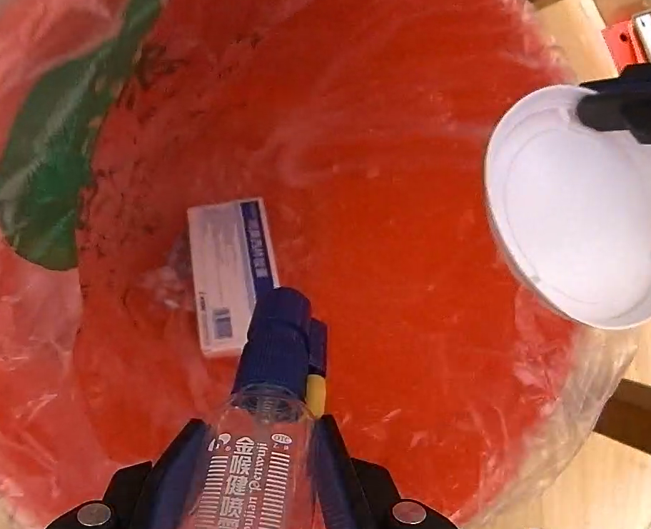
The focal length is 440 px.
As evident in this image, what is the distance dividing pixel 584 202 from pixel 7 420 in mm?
211

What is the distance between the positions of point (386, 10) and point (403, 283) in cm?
16.8

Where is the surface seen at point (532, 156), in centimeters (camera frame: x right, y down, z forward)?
(7.8, -4.2, 14.8)

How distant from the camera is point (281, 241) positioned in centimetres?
34.4

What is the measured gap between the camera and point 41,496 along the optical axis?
10.1 centimetres

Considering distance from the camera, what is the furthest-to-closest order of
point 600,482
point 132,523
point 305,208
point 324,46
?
point 600,482, point 305,208, point 324,46, point 132,523

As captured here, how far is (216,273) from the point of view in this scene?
33.0cm

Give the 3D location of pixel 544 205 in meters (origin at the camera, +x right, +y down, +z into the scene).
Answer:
(0.081, -0.024, 0.148)

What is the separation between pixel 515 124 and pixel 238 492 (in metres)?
0.14

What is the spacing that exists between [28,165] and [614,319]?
0.604ft

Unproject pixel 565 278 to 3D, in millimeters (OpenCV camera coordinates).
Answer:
(88, 2, 143)

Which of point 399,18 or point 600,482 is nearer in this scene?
point 399,18

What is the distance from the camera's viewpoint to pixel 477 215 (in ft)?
0.87

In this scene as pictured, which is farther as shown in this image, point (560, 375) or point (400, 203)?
point (400, 203)

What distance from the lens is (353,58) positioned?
24.0 centimetres

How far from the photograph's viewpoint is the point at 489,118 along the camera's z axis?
231 millimetres

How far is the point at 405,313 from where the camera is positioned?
277 mm

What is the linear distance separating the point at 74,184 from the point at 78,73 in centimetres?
3.0

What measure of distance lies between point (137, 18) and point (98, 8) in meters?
0.01

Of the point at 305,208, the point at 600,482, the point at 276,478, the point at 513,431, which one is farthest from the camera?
the point at 600,482

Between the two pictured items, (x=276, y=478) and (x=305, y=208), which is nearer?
(x=276, y=478)

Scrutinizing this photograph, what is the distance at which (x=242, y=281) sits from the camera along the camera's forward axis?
331 mm

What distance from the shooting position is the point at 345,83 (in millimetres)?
265
